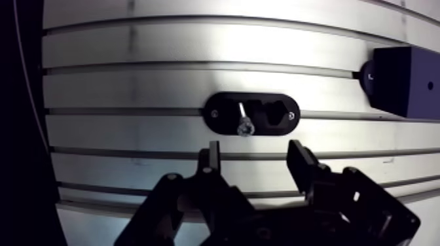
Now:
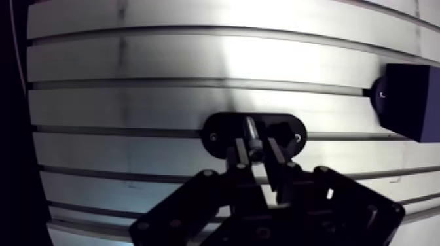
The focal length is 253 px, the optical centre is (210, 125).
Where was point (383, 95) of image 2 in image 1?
[371, 77]
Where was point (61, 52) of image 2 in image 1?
[75, 40]
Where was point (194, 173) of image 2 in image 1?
[198, 149]
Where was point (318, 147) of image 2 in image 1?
[311, 125]
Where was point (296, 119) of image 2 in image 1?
[289, 98]
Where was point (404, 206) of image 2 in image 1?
[399, 187]
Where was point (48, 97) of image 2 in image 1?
[61, 81]
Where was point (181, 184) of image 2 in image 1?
[185, 160]
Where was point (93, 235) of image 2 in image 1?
[101, 213]
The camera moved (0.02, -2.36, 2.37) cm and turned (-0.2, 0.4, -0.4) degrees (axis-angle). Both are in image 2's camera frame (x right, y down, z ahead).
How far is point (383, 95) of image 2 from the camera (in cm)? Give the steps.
Match in image 1: (371, 77)
Lens distortion: too large to triangulate
Depth ≈ 22.8 cm
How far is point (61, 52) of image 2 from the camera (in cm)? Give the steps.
Match in image 1: (75, 40)
Lens distortion: too large to triangulate
Depth ≈ 22.3 cm
